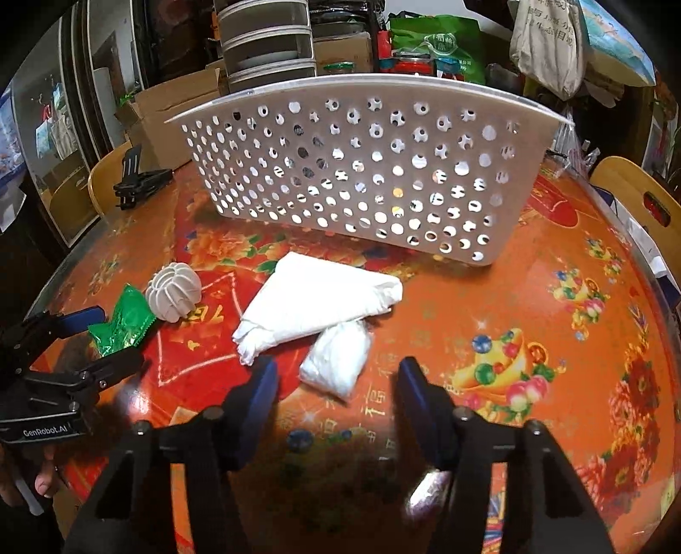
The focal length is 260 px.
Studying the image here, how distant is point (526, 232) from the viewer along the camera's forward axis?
0.666ft

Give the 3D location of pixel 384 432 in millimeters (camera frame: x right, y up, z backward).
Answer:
(23, -68, -114)

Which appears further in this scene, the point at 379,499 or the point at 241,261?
the point at 241,261

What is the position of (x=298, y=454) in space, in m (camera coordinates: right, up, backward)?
(-0.019, -0.079, -0.110)

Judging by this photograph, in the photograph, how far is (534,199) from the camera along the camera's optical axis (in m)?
0.245

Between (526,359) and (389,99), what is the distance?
163mm

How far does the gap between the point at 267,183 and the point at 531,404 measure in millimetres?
227

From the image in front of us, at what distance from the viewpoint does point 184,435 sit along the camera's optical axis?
2.54 inches

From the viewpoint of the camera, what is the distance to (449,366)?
0.132 metres

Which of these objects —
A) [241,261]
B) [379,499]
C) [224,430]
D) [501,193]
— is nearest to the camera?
[224,430]

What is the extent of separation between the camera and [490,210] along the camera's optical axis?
4.97 inches

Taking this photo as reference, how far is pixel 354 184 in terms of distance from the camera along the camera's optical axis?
0.150m

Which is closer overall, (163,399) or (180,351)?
(163,399)

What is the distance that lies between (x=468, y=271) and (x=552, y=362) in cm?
9.2

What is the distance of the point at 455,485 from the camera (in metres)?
0.046

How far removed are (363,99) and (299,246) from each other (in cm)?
13.0

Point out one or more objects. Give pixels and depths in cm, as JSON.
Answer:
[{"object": "small white bag", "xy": [336, 360], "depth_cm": 11.8}, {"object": "basket", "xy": [361, 170], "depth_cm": 14.0}]

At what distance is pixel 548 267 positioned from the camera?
0.171 m
